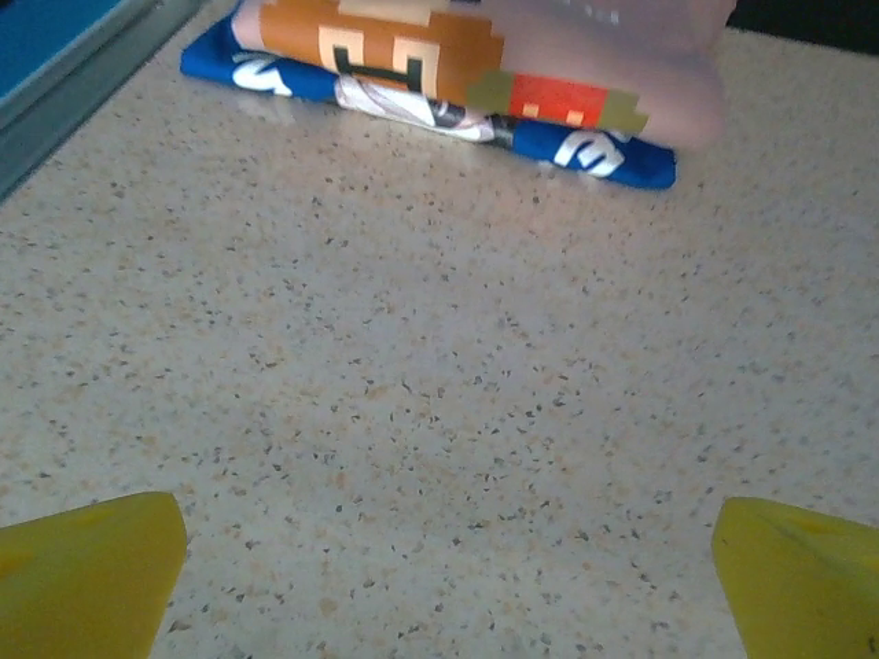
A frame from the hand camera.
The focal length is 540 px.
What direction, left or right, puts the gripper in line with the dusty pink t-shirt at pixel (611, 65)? Right.
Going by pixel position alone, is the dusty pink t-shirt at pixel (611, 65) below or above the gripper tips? Above.
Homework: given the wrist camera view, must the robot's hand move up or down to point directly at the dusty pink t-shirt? Up.
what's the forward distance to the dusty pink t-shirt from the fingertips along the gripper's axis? ~7.6 inches.
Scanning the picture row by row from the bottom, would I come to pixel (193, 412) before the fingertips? No.
